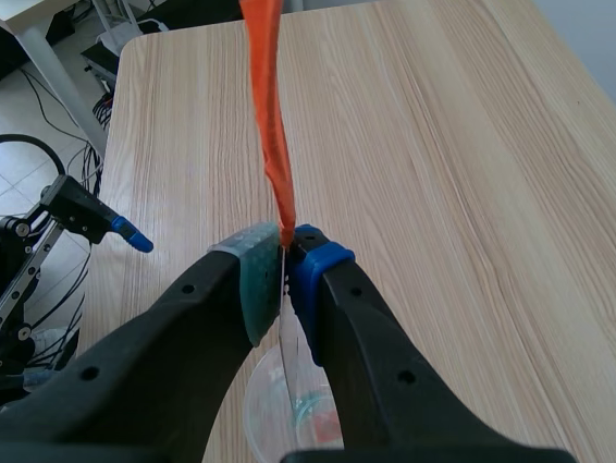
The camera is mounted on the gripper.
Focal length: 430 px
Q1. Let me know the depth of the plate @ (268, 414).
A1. 0.343 m or so.

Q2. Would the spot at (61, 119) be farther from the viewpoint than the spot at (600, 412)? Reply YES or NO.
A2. YES

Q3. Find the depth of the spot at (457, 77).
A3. Maybe 0.537 m.

